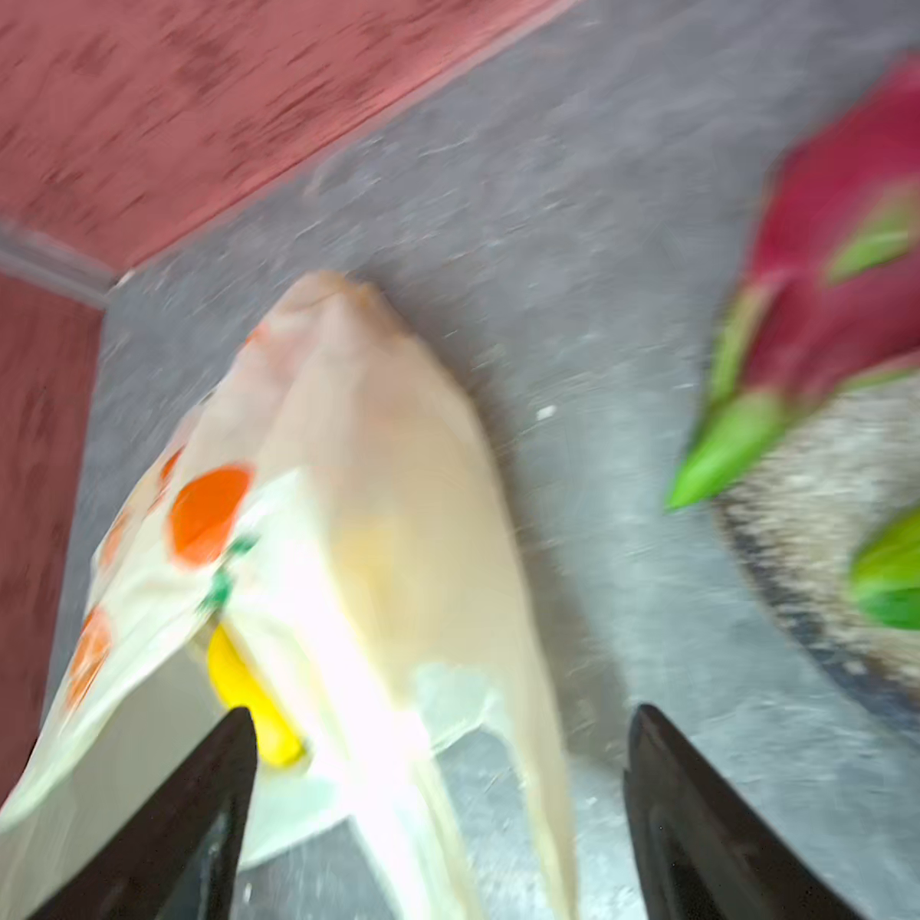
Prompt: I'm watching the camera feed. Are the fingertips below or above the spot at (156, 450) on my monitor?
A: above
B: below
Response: B

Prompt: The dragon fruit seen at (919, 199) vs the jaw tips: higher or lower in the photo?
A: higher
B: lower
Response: A

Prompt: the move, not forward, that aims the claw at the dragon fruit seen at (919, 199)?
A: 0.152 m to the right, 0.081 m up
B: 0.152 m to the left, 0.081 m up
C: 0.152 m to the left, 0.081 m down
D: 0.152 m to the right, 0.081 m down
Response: A

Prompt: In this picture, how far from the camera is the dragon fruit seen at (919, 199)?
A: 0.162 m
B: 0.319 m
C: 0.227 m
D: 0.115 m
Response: A

